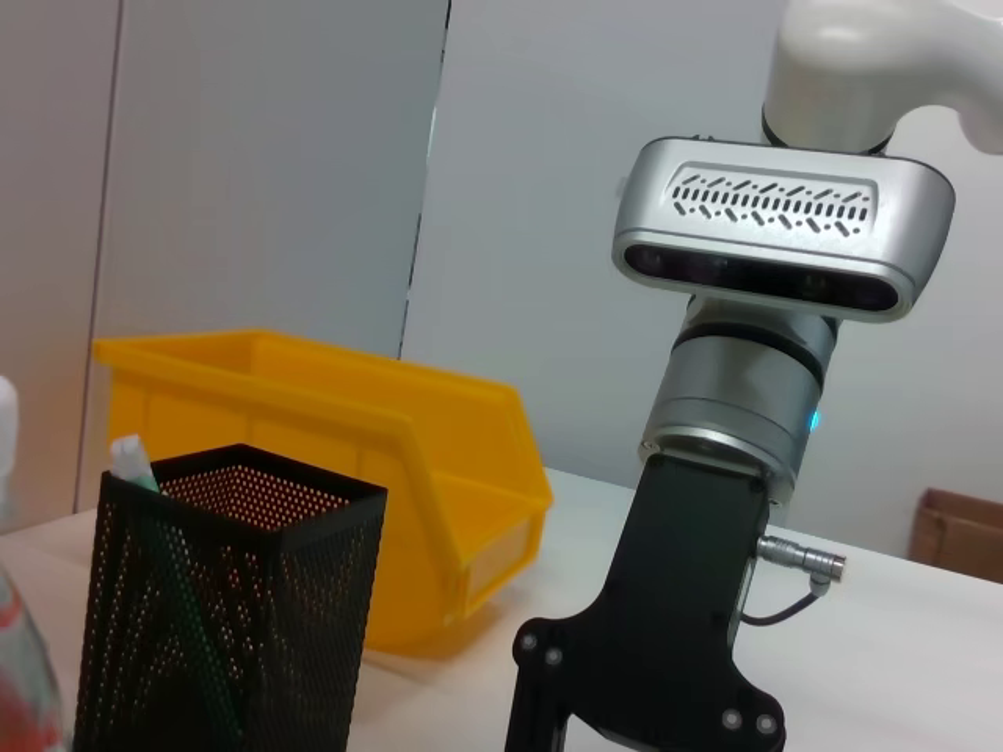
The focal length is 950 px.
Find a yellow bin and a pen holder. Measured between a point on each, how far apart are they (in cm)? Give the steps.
Yellow bin: pixel (447, 564), depth ≈ 43.9 cm
Pen holder: pixel (228, 603), depth ≈ 30.3 cm
Offset across the image ≈ 6.5 cm
Depth offset = 43.9 - 30.3 = 13.6 cm
Total distance = √(offset across the image² + depth offset²) = √(6.5² + 13.6²) = 15.1 cm
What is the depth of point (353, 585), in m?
0.348
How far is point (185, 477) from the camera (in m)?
0.359
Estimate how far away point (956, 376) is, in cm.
259.8
